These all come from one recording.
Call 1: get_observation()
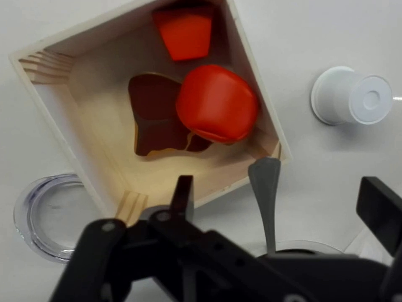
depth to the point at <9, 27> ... 22.7 centimetres
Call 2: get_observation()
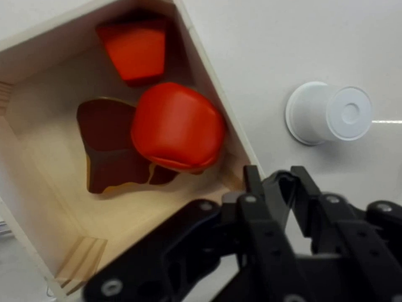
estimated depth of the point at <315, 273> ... 8.7 centimetres
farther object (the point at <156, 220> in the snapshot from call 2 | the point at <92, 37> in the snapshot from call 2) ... the point at <156, 220> in the snapshot from call 2
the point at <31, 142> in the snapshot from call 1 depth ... 24.6 centimetres
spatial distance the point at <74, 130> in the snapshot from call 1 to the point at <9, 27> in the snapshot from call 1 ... 9.0 centimetres
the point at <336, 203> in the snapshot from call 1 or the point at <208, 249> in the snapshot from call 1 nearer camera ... the point at <208, 249> in the snapshot from call 1
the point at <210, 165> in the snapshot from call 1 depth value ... 26.4 centimetres
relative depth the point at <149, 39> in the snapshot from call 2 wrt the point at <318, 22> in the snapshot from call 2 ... -6.0 centimetres
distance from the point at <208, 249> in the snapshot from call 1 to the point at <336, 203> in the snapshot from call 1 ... 23.8 centimetres
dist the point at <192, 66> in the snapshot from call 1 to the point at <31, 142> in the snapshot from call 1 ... 13.8 centimetres
